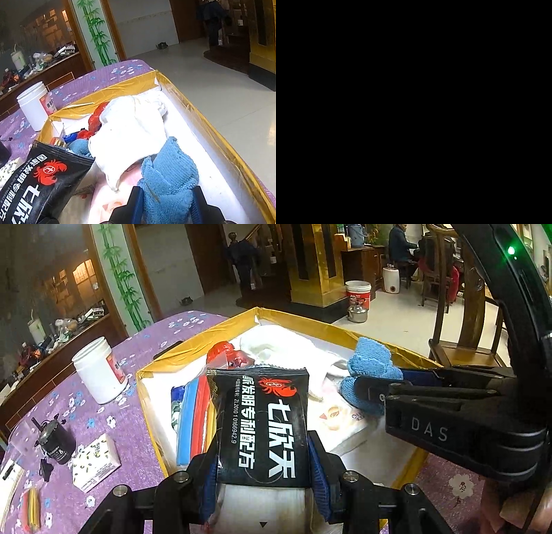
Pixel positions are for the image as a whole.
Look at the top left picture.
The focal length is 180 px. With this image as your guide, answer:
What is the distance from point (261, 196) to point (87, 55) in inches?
52.17

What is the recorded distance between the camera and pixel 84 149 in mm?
205

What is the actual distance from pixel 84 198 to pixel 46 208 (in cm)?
6.1

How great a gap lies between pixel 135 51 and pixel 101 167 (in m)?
4.548

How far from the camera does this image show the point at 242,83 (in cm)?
187.2

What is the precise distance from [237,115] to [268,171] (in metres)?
0.644

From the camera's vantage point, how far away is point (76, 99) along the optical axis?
21.17 inches

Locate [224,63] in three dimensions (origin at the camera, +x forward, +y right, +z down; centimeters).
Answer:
(252.6, 128.3, -79.7)

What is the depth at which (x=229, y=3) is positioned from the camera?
2.553 meters

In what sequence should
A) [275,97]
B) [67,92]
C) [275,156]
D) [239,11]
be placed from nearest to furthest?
[67,92], [275,156], [275,97], [239,11]

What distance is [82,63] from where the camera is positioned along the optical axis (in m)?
1.249

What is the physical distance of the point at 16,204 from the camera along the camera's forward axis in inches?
4.01

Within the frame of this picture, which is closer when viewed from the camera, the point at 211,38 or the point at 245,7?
the point at 245,7

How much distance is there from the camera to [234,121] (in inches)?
53.43

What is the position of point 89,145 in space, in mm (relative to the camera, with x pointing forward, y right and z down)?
(176, -48, 32)

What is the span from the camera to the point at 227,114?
147.0 cm

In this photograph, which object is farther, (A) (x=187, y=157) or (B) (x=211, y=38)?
(B) (x=211, y=38)

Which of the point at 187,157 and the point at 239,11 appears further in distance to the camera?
the point at 239,11

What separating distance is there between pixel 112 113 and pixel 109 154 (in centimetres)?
5.5

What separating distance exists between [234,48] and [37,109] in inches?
109.36

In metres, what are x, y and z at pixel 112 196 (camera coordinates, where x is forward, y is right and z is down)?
(0.142, -0.023, 0.069)

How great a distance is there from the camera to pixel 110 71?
67.6cm

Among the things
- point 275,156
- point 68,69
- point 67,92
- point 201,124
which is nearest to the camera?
point 201,124
